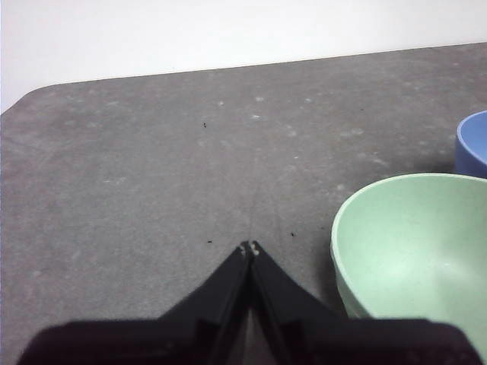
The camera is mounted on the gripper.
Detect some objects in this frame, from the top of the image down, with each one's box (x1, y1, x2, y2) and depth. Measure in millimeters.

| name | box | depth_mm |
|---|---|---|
| blue bowl | [455, 110, 487, 178] | 320 |
| light green bowl | [331, 173, 487, 361] | 253 |

